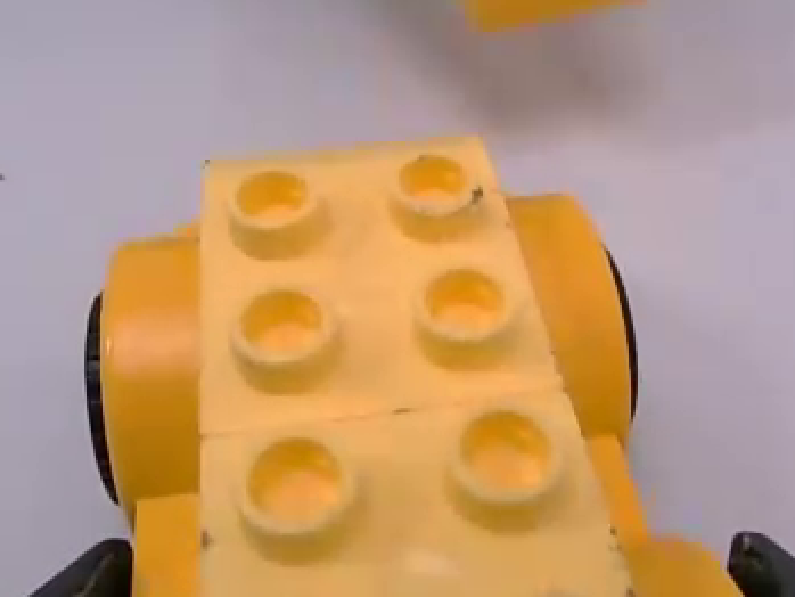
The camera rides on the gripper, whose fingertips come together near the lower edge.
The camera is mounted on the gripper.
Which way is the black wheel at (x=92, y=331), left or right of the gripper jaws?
left
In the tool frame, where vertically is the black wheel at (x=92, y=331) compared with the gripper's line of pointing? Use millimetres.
up 22 mm
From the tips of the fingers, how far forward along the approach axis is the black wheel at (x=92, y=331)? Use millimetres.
16 mm
